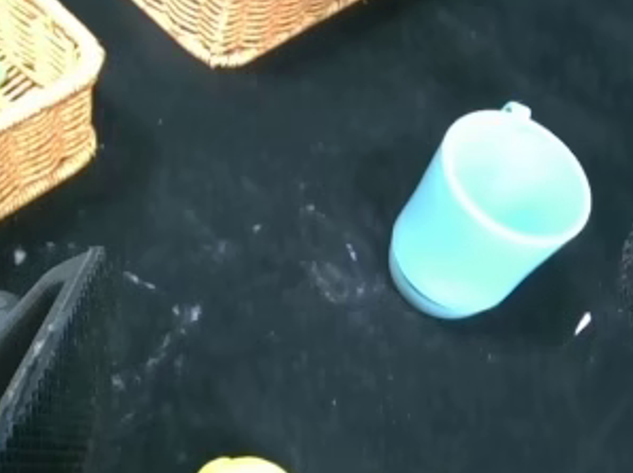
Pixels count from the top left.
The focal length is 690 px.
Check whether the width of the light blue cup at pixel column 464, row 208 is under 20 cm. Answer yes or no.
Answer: yes
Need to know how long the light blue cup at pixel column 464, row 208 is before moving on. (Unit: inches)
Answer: That's around 4.5 in.
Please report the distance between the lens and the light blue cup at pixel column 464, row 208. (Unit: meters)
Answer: Somewhere near 0.317 m.
